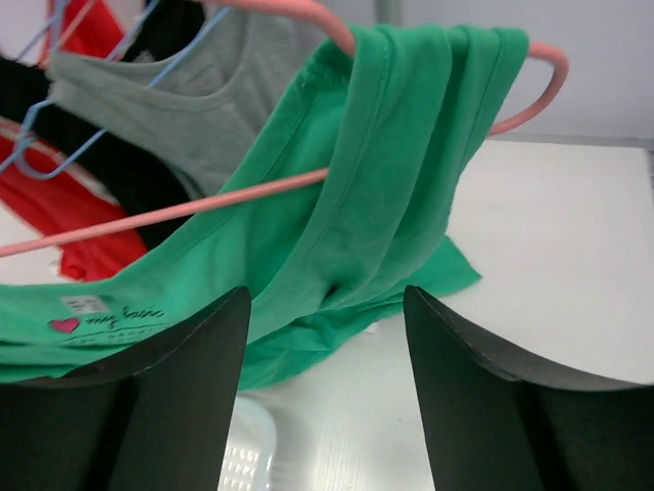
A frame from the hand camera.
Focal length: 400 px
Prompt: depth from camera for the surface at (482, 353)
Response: 8.5 centimeters

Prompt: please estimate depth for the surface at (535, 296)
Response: 49.7 centimeters

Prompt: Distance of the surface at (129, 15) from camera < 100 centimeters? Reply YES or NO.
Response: YES

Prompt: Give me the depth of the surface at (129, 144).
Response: 39.9 centimeters

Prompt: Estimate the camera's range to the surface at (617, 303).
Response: 47.6 centimeters

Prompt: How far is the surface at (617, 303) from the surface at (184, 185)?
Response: 53.0 centimeters

